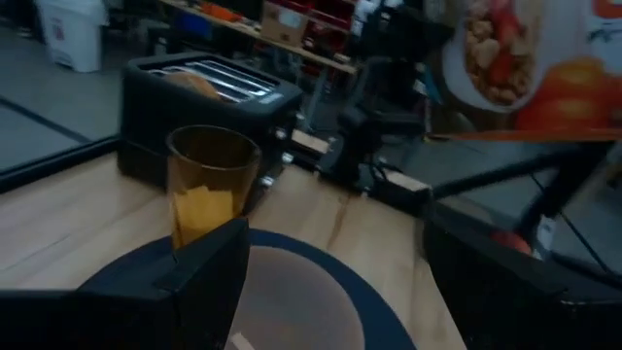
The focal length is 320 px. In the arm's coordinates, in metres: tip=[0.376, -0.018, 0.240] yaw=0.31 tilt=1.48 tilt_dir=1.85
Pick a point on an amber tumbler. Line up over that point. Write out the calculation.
Amber tumbler: pixel (215, 158)
Where the gripper would land: below the picture
Offset right in the picture ≈ -0.089 m
Offset up in the picture ≈ 0.233 m
Picture right, in the arm's axes = (cos(yaw), sin(yaw)) = (cos(0.31), sin(0.31)) = (0.952, 0.305)
Picture up, in the arm's axes = (-sin(yaw), cos(yaw)) = (-0.305, 0.952)
Move = offset right * picture right + offset up * picture up = -0.089 * (0.952, 0.305) + 0.233 * (-0.305, 0.952) = (-0.156, 0.195) m
Goal = tip + move = (0.376, -0.018) + (-0.156, 0.195) = (0.220, 0.177) m
Length of the move = sqrt((-0.156)^2 + 0.195^2) = 0.250 m
Lined up already (within 0.02 m)? 0.250 >= 0.02, so no
